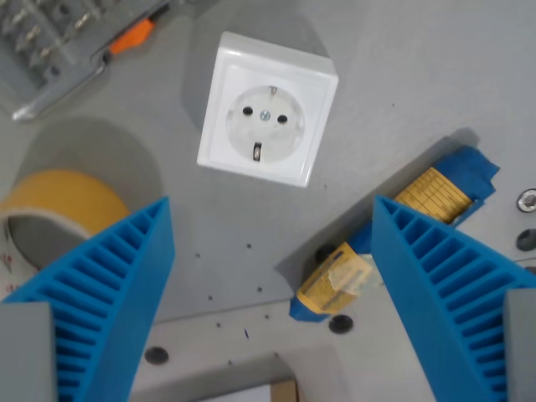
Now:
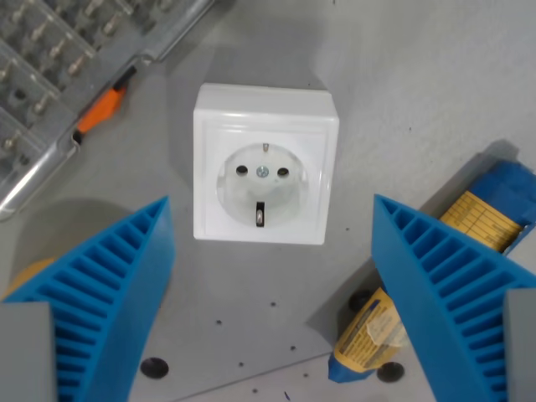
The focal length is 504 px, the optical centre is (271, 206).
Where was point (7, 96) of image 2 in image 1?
[53, 8]
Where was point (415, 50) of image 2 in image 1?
[409, 36]
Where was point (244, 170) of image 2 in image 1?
[250, 111]
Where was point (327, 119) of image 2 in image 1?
[328, 76]
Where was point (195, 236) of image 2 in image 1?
[198, 162]
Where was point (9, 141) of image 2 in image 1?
[46, 50]
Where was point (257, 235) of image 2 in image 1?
[252, 169]
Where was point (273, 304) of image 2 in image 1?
[248, 246]
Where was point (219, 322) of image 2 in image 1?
[198, 255]
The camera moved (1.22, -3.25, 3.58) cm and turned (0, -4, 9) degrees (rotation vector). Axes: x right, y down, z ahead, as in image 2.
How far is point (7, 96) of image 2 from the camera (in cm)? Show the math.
Match in image 1: (53, 8)
Lens distortion: small
With the camera's turn undone = (53, 8) rotated by (0, 4, -9) degrees = (66, 47)
Shift in x = 66 - 7 = 59 px
Pixels from centre = 66 - 271 = -205 px
Depth = (focal length * move right - pixels from centre * move ahead) / shift = (504 * 1.22 - (-205) * 3.58) / 59 = (614.88 - (-733.9)) / 59 = 1348.78 / 59 = 22.9 cm
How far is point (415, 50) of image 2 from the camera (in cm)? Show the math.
Match in image 1: (409, 36)
Lens distortion: small
With the camera's turn undone = (409, 36) rotated by (0, 4, -9) degrees = (418, 10)
Shift in y = 10 - 50 = -40 px
Pixels from centre = 10 - 206 = -196 px
Depth = (focal length * move down - pixels from centre * move ahead) / shift = (504 * (-3.25) - (-196) * 3.58) / (-40) = (-1638 - (-701.68)) / (-40) = -936.32 / (-40) = 23.4 cm
